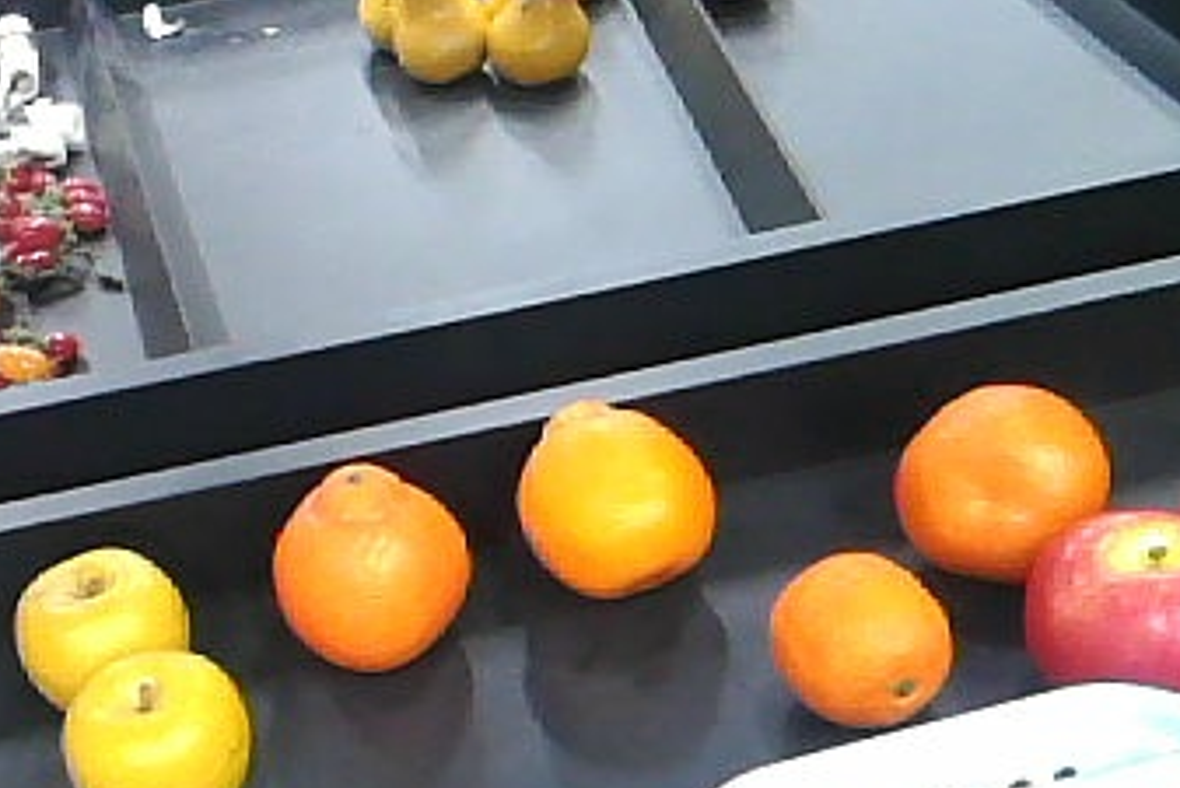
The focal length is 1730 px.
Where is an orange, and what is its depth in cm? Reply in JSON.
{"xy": [614, 499], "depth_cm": 78.8}
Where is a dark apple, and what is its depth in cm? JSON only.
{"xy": [1136, 593], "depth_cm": 69.0}
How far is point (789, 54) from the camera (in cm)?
126.8
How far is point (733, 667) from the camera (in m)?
0.798
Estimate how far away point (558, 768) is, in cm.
76.1
